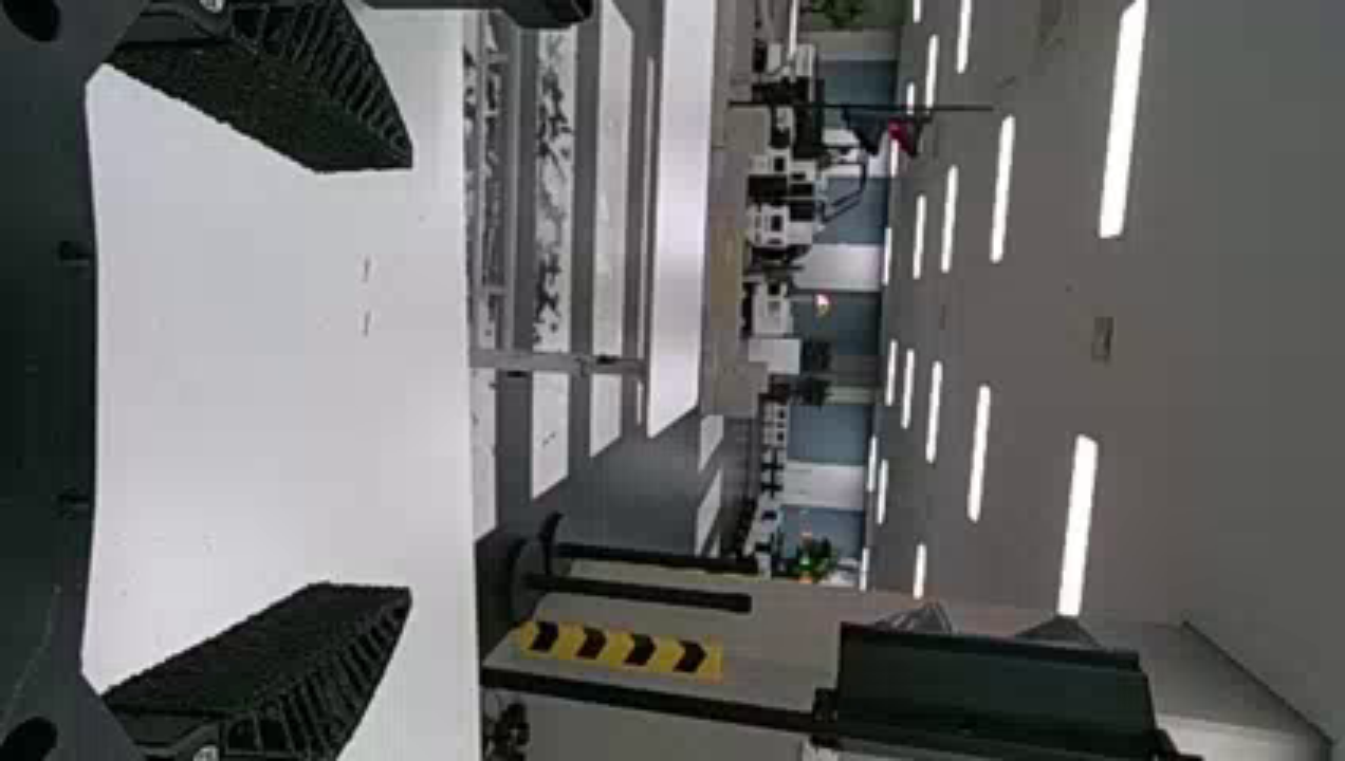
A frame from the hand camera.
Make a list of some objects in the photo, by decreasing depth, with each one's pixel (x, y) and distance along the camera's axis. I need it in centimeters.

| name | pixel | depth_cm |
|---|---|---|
| ceiling light | [984, 397] | 642.2 |
| ceiling light | [1007, 134] | 609.0 |
| ceiling light | [1086, 458] | 398.0 |
| ceiling light | [1115, 195] | 383.6 |
| yellow black striped barrier | [623, 651] | 260.9 |
| white table | [689, 55] | 149.8 |
| white table | [283, 363] | 39.5 |

